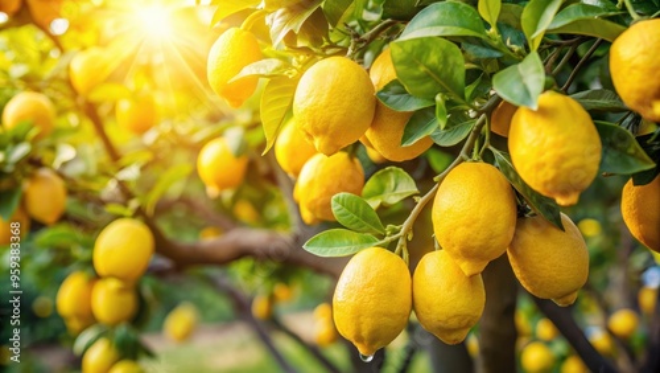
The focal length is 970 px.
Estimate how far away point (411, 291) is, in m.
0.790
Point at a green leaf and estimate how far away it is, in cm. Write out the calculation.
Pixel: (527, 191)
Edge pixels: (490, 148), (562, 229)
Apparent span = sqrt((562 - 490)^2 + (229 - 148)^2) = 108 px
True span ≈ 8.4 cm
Distance from the camera = focal length * true span / apparent span = 970 * 8.4 / 108 = 75.4 cm
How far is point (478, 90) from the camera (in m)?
0.784
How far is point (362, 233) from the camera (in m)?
0.836
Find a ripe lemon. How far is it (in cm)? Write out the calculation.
Pixel: (555, 147)
Edge pixels: (541, 94), (572, 204)
Apparent span = sqrt((572 - 541)^2 + (204 - 94)^2) = 114 px
True span ≈ 7.9 cm
Distance from the camera = focal length * true span / apparent span = 970 * 7.9 / 114 = 67.2 cm
